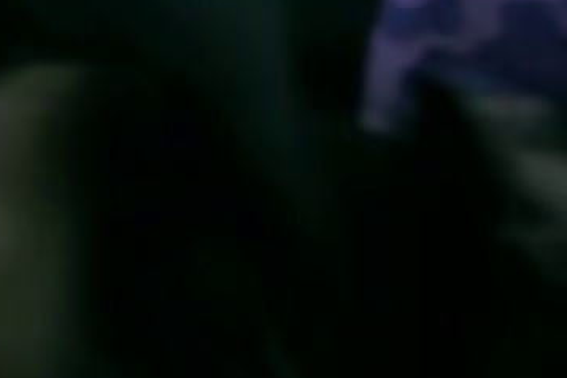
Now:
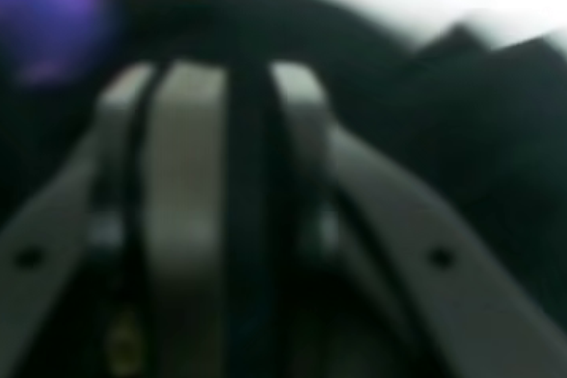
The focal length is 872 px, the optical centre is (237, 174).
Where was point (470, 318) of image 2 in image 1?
on the gripper
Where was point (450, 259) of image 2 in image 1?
on the gripper
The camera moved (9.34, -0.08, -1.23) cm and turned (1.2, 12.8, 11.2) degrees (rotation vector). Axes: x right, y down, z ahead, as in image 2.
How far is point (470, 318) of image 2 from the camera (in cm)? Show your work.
Same point in image 1: it moves with the camera, so can't triangulate
Depth ≈ 7.5 cm
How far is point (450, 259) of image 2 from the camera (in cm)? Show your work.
Same point in image 1: it moves with the camera, so can't triangulate
Depth ≈ 8.4 cm
